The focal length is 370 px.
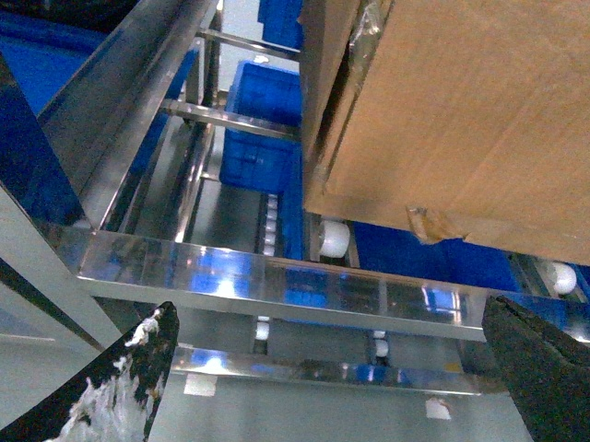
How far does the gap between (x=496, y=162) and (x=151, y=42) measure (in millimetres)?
368

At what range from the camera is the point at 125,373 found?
0.072 m

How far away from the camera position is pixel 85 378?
0.069m

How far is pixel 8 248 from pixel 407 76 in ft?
0.808

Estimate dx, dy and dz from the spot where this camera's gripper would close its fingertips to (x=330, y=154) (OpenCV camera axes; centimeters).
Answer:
(0.8, -7.4, 15.8)

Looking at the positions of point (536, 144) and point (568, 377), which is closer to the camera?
point (568, 377)

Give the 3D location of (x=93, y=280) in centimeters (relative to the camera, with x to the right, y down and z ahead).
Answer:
(-14.0, 3.4, 24.4)

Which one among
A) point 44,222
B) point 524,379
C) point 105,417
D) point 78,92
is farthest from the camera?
point 78,92

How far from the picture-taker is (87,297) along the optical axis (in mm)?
271

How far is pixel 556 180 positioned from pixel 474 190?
0.056 meters

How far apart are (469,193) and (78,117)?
291 millimetres

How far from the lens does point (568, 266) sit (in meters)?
0.390

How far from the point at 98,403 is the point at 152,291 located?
19.8 cm

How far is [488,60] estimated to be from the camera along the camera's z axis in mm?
202

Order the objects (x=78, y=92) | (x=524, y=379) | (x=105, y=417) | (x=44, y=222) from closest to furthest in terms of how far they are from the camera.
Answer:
(x=105, y=417)
(x=524, y=379)
(x=44, y=222)
(x=78, y=92)

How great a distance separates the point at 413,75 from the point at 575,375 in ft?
0.587

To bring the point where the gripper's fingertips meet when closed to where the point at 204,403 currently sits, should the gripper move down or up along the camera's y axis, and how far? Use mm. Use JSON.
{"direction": "down", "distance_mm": 351}

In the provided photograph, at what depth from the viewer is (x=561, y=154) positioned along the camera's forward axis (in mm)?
251

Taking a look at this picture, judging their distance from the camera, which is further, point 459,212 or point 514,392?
point 459,212

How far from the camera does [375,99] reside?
0.222 meters

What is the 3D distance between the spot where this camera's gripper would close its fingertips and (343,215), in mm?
205

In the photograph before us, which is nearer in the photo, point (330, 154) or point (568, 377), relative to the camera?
point (568, 377)

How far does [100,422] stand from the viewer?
0.217 feet

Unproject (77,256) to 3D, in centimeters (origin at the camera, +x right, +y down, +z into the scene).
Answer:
(-14.7, 1.8, 23.8)

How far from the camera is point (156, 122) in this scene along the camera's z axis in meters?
0.376

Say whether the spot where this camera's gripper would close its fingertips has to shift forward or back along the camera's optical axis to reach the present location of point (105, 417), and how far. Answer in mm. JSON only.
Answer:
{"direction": "back", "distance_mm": 33}

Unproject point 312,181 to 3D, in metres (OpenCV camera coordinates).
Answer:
(0.004, -0.036, 0.287)
